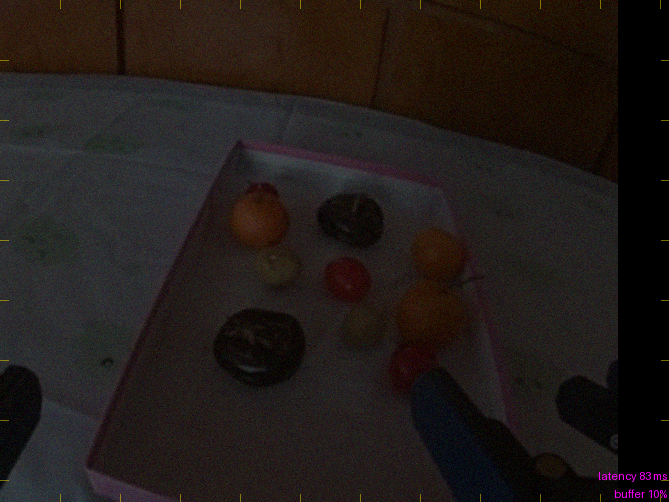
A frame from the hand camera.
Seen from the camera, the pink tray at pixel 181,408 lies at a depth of 198 mm.
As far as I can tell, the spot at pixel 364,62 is 559 mm from the camera.
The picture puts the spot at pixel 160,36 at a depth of 549 mm.
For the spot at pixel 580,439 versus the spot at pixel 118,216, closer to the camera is the spot at pixel 580,439.
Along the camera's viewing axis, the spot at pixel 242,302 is 262 mm out.
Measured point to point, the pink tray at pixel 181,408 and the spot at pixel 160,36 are 537 mm apart.
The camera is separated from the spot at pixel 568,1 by 462 mm.
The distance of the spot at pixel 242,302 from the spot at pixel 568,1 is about 586 mm.
